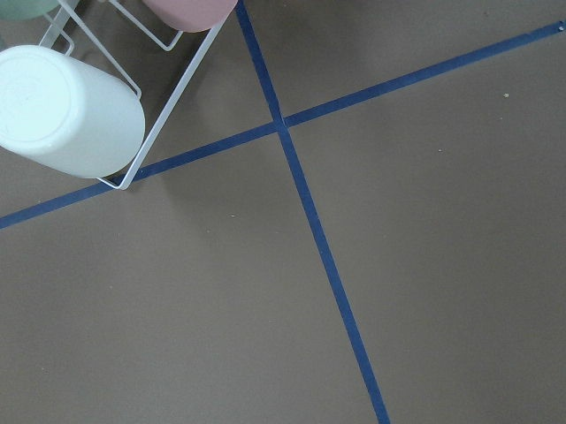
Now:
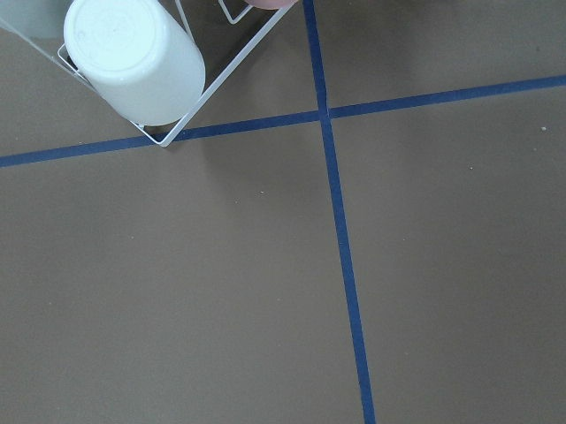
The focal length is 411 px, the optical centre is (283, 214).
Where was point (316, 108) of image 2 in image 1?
[270, 119]
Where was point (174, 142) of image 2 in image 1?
[134, 183]
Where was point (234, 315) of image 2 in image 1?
[229, 346]
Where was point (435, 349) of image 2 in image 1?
[438, 340]
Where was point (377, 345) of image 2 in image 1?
[378, 348]
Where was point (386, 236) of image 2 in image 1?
[367, 236]
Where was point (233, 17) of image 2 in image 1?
[167, 44]
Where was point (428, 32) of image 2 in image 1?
[370, 19]
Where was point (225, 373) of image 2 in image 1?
[232, 405]
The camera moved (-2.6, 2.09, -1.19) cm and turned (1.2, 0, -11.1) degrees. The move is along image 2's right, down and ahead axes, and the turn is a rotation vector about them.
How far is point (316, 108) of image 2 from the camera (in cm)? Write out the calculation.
Same point in image 1: (270, 119)
Lens distortion: small
Without the rotation = (270, 119) rotated by (-1.2, 0, 11.1) degrees = (288, 127)
Shift in x = 288 − 316 = -28 px
Pixels from centre = 288 − 283 = 5 px
Depth = (focal length × move right − pixels from centre × move ahead) ÷ shift = (411 × (-2.6) − 5 × (-1.19)) ÷ (-28) = (-1068.6 − (-5.95)) ÷ (-28) = -1062.65 ÷ (-28) = 38.0 cm
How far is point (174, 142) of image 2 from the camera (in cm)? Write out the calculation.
Same point in image 1: (134, 183)
Lens distortion: small
Without the rotation = (134, 183) rotated by (-1.2, 0, 11.1) degrees = (142, 164)
Shift in x = 142 − 174 = -32 px
Pixels from centre = 142 − 283 = -141 px
Depth = (focal length × move right − pixels from centre × move ahead) ÷ shift = (411 × (-2.6) − (-141) × (-1.19)) ÷ (-32) = (-1068.6 − 167.79) ÷ (-32) = -1236.39 ÷ (-32) = 38.6 cm
